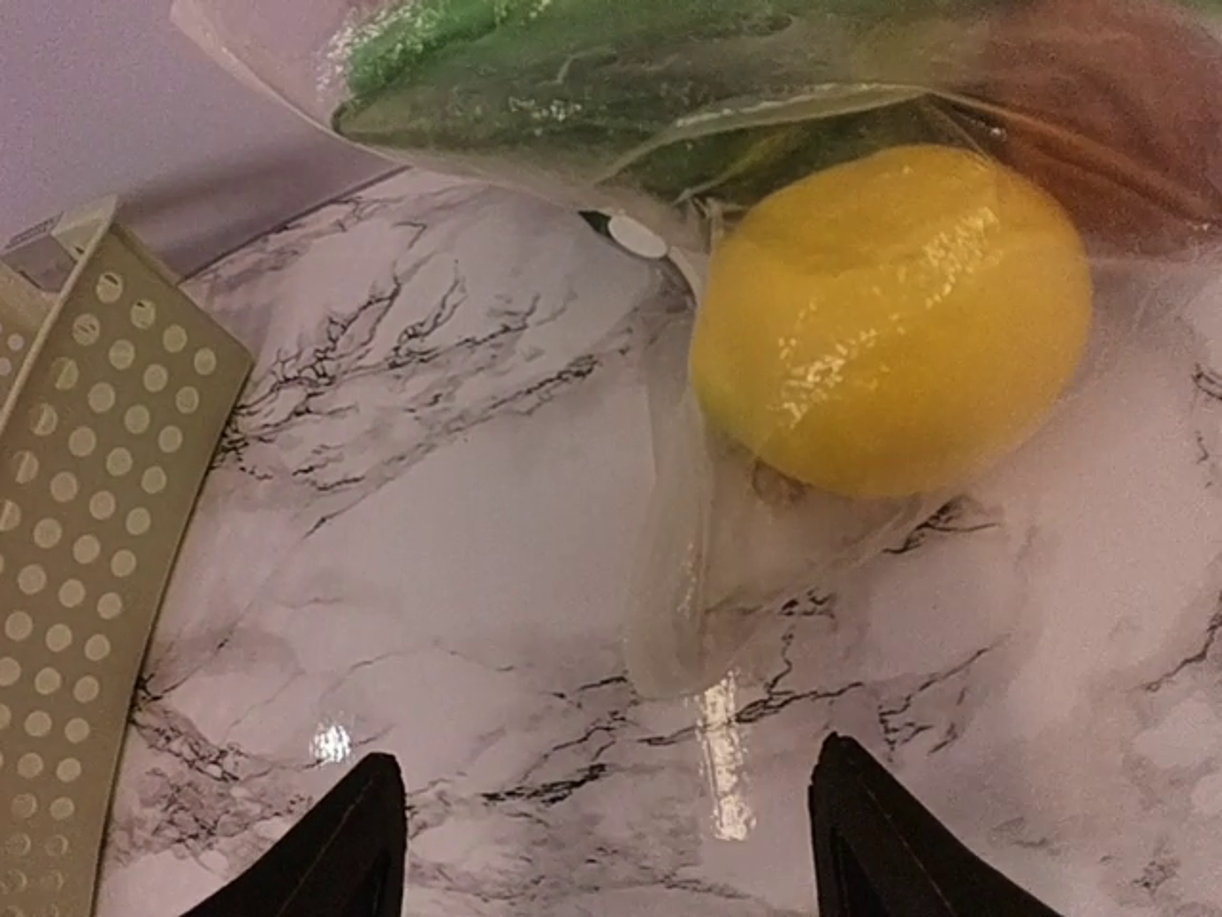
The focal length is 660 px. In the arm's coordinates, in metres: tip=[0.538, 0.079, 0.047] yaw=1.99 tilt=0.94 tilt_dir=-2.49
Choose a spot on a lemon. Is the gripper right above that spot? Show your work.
Lemon: pixel (892, 323)
Spot straight below the gripper: (658, 776)
Error right in the image ≈ 0.053 m
Error up in the image ≈ 0.064 m
Image right, in the arm's axes = (cos(yaw), sin(yaw)) = (cos(1.99), sin(1.99)) = (-0.407, 0.913)
Image up, in the arm's axes = (-sin(yaw), cos(yaw)) = (-0.913, -0.407)
Move = error right · image right + error up · image up = 0.053 · (-0.407, 0.913) + 0.064 · (-0.913, -0.407) = (-0.080, 0.022) m
Target = tip + move = (0.538, 0.079) + (-0.080, 0.022) = (0.458, 0.101) m
Distance to move = √((-0.080)² + 0.022²) = 0.083 m
Lined up (within 0.02 m)? 0.083 ≥ 0.02, so no
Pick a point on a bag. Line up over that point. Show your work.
Bag: pixel (919, 205)
Spot straight below the gripper: (658, 776)
Error right in the image ≈ 0.063 m
Error up in the image ≈ 0.082 m
Image right, in the arm's axes = (cos(yaw), sin(yaw)) = (cos(1.99), sin(1.99)) = (-0.407, 0.913)
Image up, in the arm's axes = (-sin(yaw), cos(yaw)) = (-0.913, -0.407)
Move = error right · image right + error up · image up = 0.063 · (-0.407, 0.913) + 0.082 · (-0.913, -0.407) = (-0.101, 0.024) m
Target = tip + move = (0.538, 0.079) + (-0.101, 0.024) = (0.437, 0.103) m
Distance to move = √((-0.101)² + 0.024²) = 0.104 m
Lined up before moving (within 0.02 m)? 0.104 ≥ 0.02, so no
